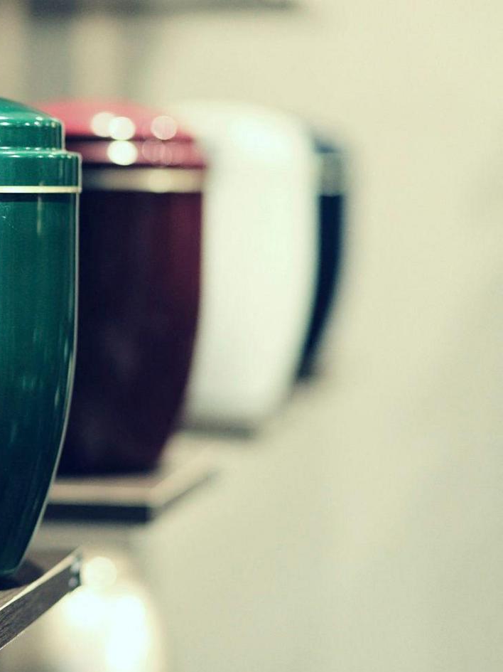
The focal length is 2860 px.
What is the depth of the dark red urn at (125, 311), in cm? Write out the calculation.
Opposite edges: (123, 104), (140, 474)
Real span ≈ 24.4 cm
Apparent span = sqrt((140 - 123)^2 + (474 - 104)^2) = 370 px
Distance = focal length * real span / apparent span = 2860 * 24.4 / 370 = 188.6 cm
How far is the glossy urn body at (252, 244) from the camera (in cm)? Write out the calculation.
Opposite edges: (241, 103), (258, 429)
Real span ≈ 24.3 cm
Apparent span = sqrt((258 - 241)^2 + (429 - 103)^2) = 326 px
Distance = focal length * real span / apparent span = 2860 * 24.3 / 326 = 213.2 cm
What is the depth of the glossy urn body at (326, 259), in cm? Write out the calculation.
Opposite edges: (332, 140), (314, 377)
Real span ≈ 19.1 cm
Apparent span = sqrt((332 - 314)^2 + (377 - 140)^2) = 238 px
Distance = focal length * real span / apparent span = 2860 * 19.1 / 238 = 229.5 cm
